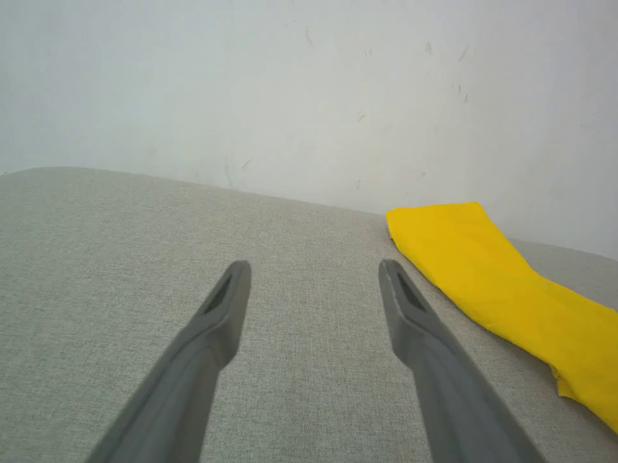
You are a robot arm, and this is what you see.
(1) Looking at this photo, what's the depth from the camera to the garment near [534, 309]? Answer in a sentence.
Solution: The camera is separated from the garment near [534, 309] by 10.6 inches.
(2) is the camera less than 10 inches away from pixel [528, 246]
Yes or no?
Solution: no
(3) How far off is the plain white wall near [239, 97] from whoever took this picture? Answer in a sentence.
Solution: From the viewpoint of this photo, the plain white wall near [239, 97] is 21.8 inches away.
